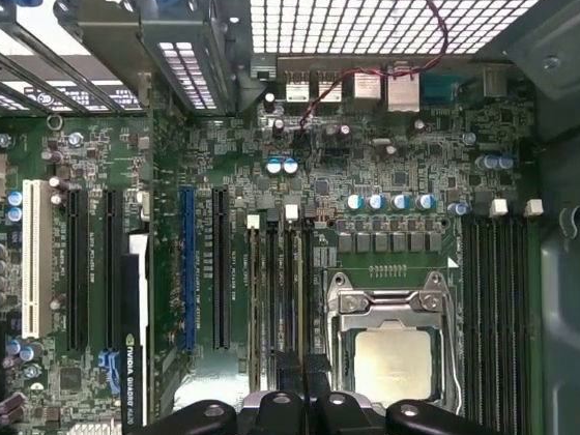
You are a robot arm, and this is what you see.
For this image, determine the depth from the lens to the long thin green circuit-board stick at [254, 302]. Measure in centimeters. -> The camera sees the long thin green circuit-board stick at [254, 302] at a depth of 23.4 cm.
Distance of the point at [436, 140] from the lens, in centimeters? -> In this image, the depth of the point at [436, 140] is roughly 24.4 cm.
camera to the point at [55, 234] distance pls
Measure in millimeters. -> Measured from the camera, the point at [55, 234] is 229 mm away.
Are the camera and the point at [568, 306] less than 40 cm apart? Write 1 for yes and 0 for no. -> 1
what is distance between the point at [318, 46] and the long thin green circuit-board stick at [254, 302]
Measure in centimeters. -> The vector from the point at [318, 46] to the long thin green circuit-board stick at [254, 302] has a length of 14.0 cm.
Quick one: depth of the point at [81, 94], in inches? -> The point at [81, 94] sits 7.8 in from the camera.
